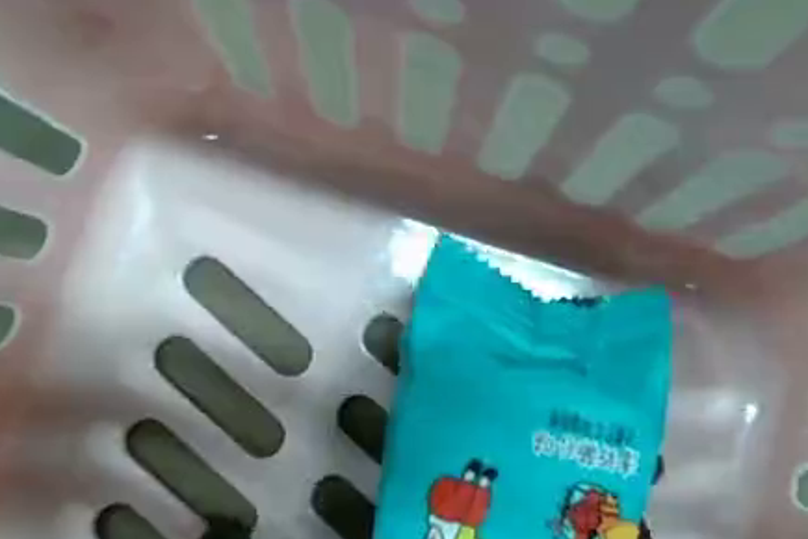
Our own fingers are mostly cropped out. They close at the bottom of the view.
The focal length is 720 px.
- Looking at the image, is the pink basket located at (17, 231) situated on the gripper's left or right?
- Left
